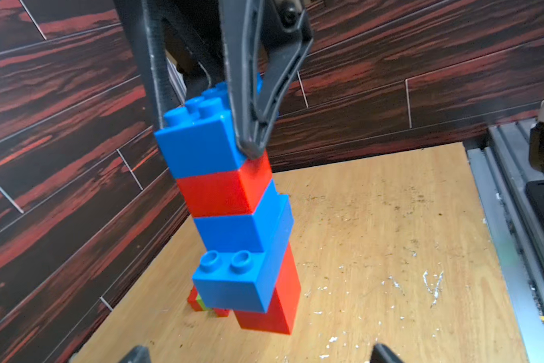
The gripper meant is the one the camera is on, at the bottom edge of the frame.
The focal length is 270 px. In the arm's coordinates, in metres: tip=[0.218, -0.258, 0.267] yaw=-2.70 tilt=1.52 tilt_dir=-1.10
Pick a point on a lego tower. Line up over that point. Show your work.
Lego tower: at (235, 218)
Spot straight below the gripper: below the image
Error right in the image ≈ 0.005 m
Error up in the image ≈ 0.037 m
Image right, in the arm's axes = (cos(yaw), sin(yaw)) = (cos(-2.70), sin(-2.70)) = (-0.904, -0.427)
Image up, in the arm's axes = (-sin(yaw), cos(yaw)) = (0.427, -0.904)
Move = error right × image right + error up × image up = 0.005 × (-0.904, -0.427) + 0.037 × (0.427, -0.904) = (0.011, -0.036) m
New position = tip + move = (0.218, -0.258) + (0.011, -0.036) = (0.229, -0.294) m
Distance to move = √(0.011² + (-0.036)²) = 0.038 m
Lined up already (within 0.02 m)? 0.038 ≥ 0.02, so no
